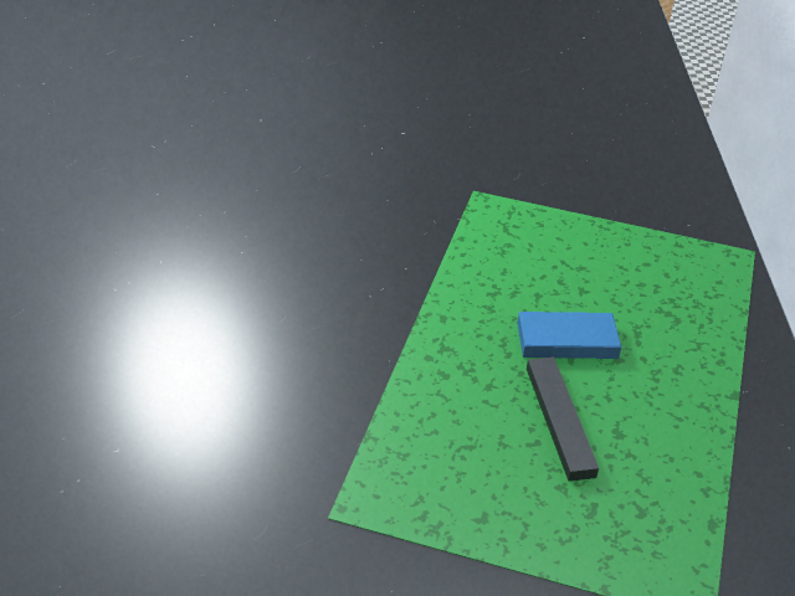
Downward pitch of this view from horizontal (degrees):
41
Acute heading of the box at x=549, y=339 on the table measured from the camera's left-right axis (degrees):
2
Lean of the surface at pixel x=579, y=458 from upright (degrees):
90
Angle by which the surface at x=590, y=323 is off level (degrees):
0
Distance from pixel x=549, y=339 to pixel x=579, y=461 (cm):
11
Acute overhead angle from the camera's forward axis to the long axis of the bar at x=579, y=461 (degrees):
13
